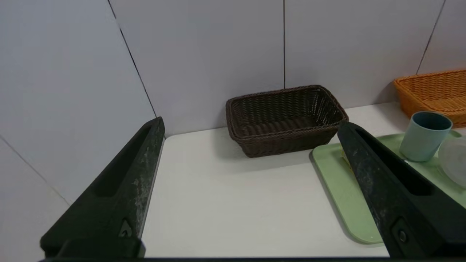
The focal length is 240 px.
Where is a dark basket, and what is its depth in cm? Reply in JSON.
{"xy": [284, 118], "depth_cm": 73.9}
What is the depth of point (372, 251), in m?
0.415
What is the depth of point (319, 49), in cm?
63.2
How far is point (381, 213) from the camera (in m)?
0.087
